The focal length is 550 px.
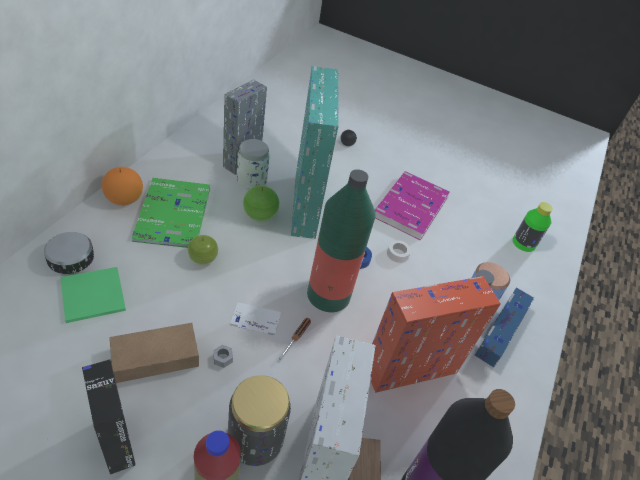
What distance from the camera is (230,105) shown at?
1.187 m

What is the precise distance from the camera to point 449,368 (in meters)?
0.994

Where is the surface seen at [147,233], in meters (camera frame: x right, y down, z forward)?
(-0.353, -0.013, 1.132)

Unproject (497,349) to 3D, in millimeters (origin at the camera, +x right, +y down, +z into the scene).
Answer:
(329, 203, 1027)

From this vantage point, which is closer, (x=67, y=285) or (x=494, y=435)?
(x=494, y=435)

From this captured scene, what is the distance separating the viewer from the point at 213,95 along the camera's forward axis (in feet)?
4.863

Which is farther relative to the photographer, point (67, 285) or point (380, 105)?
point (380, 105)

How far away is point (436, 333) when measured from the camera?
87.3 cm

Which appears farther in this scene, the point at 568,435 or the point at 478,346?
the point at 568,435

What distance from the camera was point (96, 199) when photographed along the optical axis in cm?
119.2

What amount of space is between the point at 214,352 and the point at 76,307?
0.266 metres

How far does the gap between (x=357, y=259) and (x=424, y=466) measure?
14.22 inches

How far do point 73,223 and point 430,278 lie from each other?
75.1 cm

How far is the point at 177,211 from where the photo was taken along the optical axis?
3.892ft

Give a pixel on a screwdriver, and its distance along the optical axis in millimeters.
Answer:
(297,334), 1015 millimeters

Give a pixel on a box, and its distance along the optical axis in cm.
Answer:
(153,352), 92.2 cm

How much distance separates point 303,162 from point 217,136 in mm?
432

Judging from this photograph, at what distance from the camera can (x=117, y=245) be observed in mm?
1114

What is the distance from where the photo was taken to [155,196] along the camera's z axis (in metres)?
1.207
